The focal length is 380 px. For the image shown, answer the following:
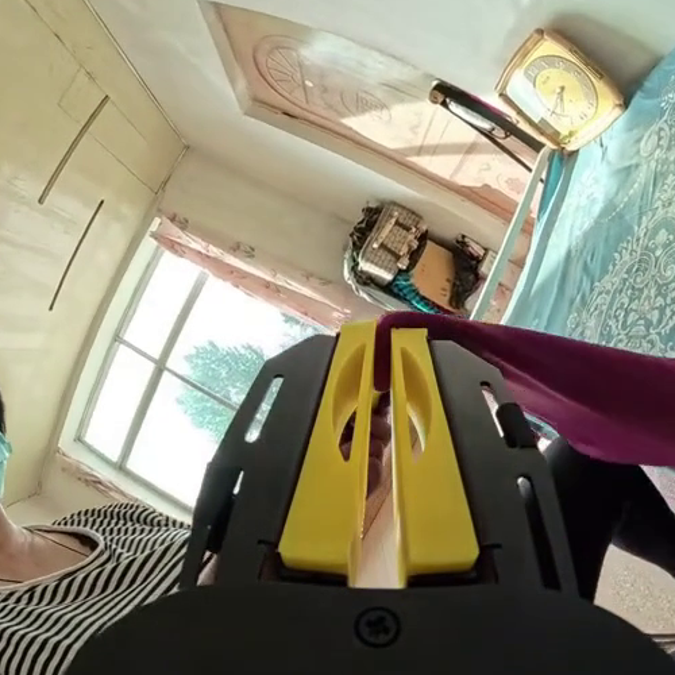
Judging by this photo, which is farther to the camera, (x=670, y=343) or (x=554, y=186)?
(x=554, y=186)

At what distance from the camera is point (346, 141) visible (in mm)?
2427

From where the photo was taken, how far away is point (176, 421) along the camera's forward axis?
382.1 centimetres

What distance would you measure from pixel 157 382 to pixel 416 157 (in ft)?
10.884

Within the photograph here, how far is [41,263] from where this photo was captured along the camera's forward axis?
256.9 centimetres

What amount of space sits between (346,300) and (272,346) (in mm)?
862

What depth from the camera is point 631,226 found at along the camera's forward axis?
0.687 m

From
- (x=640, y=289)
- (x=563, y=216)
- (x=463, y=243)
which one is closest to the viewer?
(x=640, y=289)

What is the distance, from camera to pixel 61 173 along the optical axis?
7.682ft

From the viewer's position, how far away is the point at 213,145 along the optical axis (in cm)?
328.8

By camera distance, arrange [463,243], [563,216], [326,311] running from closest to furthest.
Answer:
1. [563,216]
2. [463,243]
3. [326,311]

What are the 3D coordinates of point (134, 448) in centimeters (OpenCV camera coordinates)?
(-227.2, 122.4, 381.7)

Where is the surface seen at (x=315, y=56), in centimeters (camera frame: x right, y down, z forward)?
(-14.6, -146.8, 167.5)

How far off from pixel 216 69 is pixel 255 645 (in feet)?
9.111

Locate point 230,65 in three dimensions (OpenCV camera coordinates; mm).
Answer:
(-720, -1718, 2018)

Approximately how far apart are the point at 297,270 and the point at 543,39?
9.438 feet

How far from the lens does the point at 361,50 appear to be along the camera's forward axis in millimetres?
1485

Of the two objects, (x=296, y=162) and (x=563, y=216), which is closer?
(x=563, y=216)

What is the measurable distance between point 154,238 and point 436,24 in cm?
328.7

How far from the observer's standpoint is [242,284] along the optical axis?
11.524 ft

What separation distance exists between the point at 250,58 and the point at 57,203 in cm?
186.7

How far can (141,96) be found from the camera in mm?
2655

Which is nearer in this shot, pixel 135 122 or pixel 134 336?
pixel 135 122
